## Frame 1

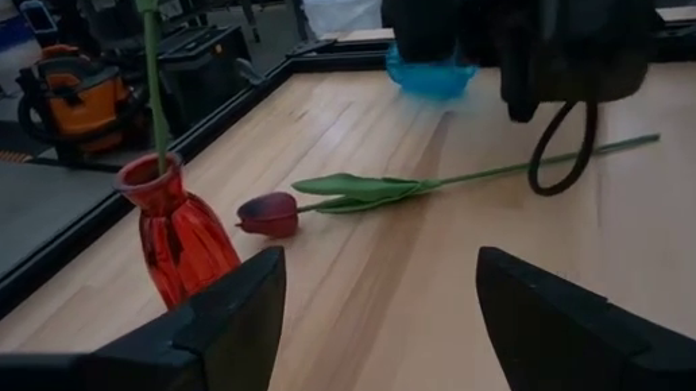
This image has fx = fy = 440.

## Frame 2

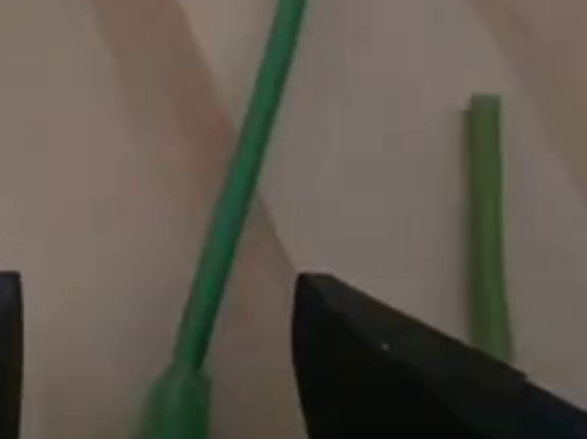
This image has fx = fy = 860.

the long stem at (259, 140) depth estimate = 14.1 centimeters
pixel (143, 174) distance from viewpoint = 13.7 centimeters
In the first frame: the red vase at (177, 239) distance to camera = 24.1 centimeters
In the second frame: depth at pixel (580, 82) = 15.2 centimeters
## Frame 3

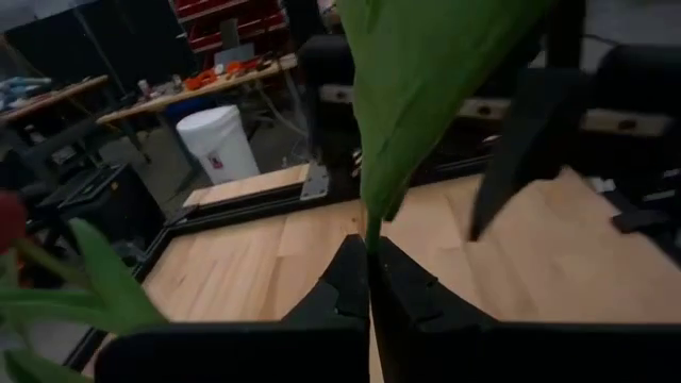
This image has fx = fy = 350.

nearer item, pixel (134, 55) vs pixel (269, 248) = pixel (269, 248)
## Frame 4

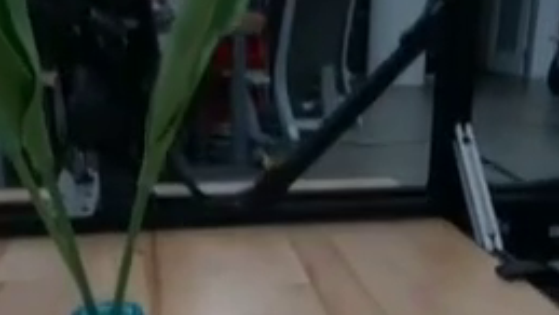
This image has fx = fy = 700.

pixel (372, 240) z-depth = 72.0 centimeters
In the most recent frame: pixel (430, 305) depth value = 57.0 centimeters
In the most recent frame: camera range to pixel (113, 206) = 75.7 centimeters
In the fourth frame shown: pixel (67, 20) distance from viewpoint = 57.2 centimeters
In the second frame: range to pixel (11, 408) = 9.1 centimeters
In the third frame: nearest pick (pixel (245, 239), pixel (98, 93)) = pixel (245, 239)
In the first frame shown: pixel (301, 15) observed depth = 292.3 centimeters
